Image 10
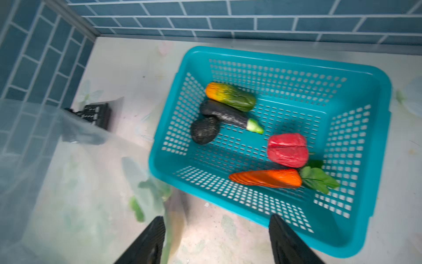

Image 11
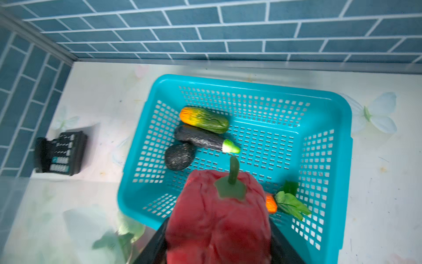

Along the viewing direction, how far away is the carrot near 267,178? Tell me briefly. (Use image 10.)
The camera is 30.2cm from the carrot near 267,178.
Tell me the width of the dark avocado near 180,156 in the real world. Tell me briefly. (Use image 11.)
It's about 6.9cm across.
